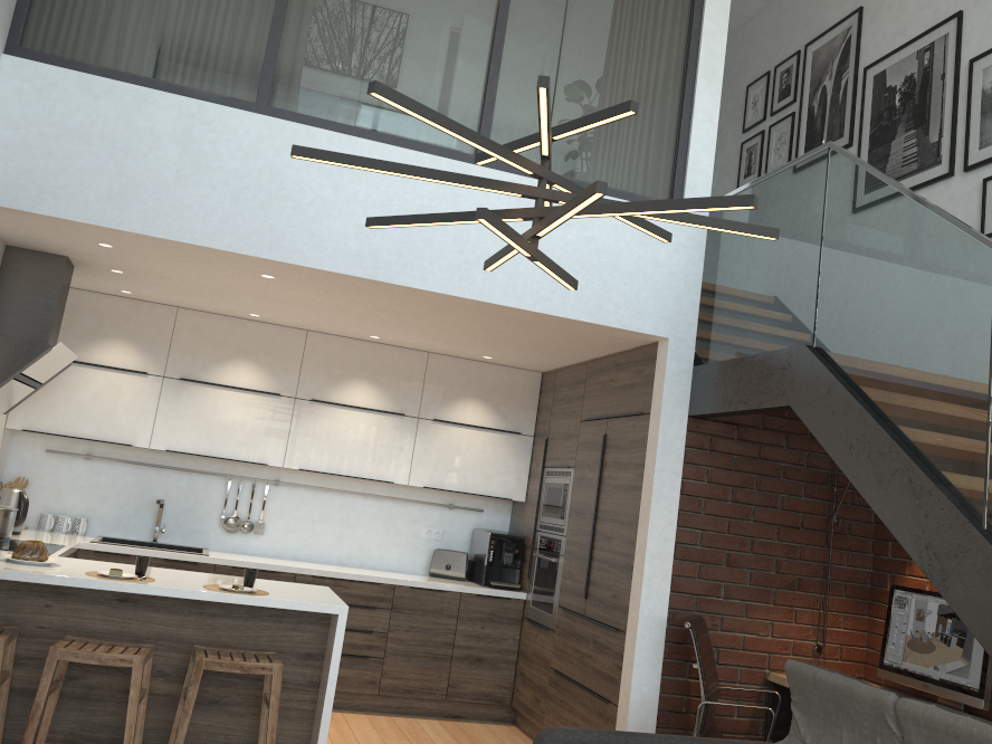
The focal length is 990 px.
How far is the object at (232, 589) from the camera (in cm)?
464.5
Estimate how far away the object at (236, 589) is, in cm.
460.6
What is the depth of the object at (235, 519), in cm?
679.4
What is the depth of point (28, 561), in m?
4.581
